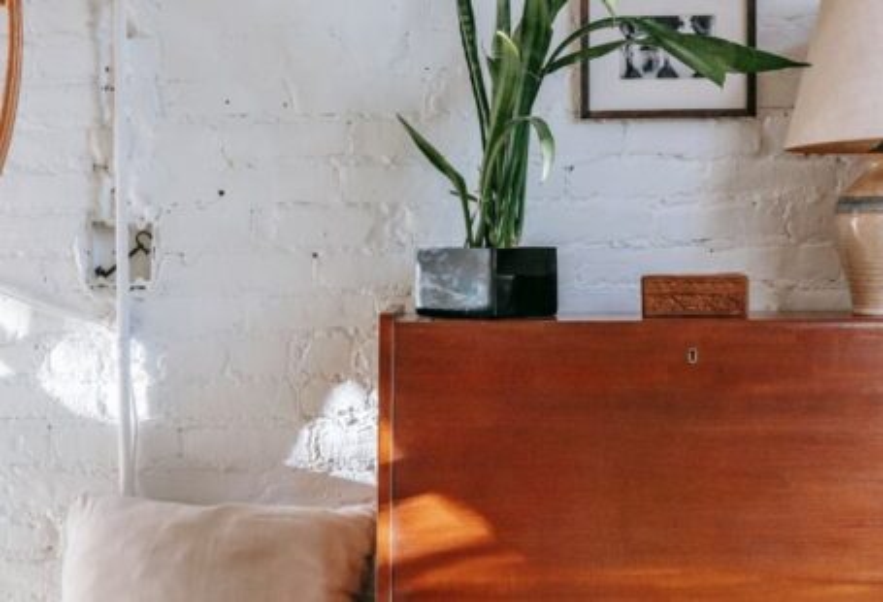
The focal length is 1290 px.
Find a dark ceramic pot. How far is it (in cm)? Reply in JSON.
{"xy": [488, 282], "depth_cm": 179.1}
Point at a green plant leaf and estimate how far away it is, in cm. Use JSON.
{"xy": [713, 53], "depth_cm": 179.0}
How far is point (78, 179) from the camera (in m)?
2.175
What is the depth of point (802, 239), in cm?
210.3
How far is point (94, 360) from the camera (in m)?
2.182
